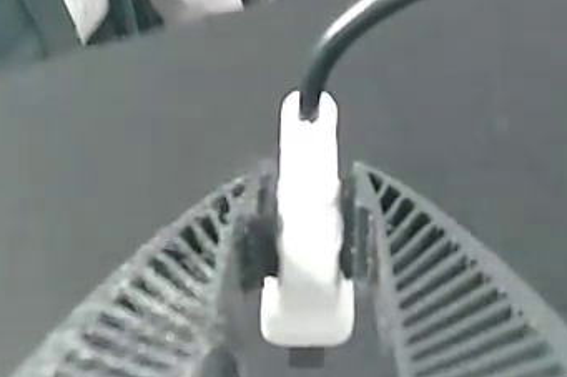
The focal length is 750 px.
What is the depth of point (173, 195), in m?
0.35
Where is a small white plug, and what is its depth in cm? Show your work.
Location: (310, 259)
Endpoints: (307, 120), (307, 347)
Apparent size = 347 - 120 = 227 px
Real size ≈ 4.1 cm
Distance = focal length · real size / apparent size = 750 · 4.1 / 227 = 13.5 cm
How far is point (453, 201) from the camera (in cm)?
31.6
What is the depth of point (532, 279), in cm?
28.0
